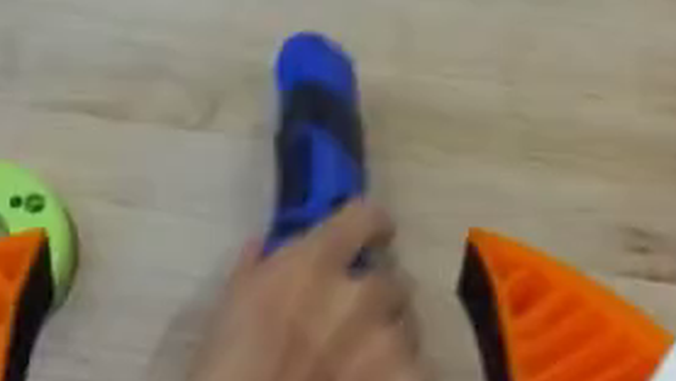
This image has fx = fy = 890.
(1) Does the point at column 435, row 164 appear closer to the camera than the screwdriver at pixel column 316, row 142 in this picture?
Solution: no
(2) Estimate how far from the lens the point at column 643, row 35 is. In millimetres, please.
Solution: Around 489 millimetres.
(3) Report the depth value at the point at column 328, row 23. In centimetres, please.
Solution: Approximately 46 centimetres.
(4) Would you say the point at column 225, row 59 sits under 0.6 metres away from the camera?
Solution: yes
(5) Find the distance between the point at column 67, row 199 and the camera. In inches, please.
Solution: The point at column 67, row 199 sits about 17 inches away.
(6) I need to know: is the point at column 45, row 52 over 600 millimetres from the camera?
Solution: no
